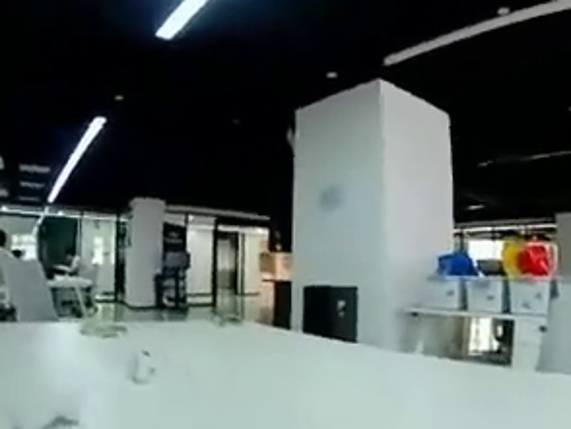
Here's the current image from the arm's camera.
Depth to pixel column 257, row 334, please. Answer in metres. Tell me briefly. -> 1.49 meters from the camera.
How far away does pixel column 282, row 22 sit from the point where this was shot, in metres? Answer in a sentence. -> Its depth is about 2.73 meters.
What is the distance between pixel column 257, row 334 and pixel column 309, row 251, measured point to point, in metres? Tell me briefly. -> 2.03 meters or so.
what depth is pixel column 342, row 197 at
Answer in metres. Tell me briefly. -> Close to 3.28 meters.
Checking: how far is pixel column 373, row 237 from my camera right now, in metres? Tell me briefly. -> 2.98 meters, roughly.
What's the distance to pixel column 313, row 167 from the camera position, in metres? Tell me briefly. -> Approximately 3.61 meters.
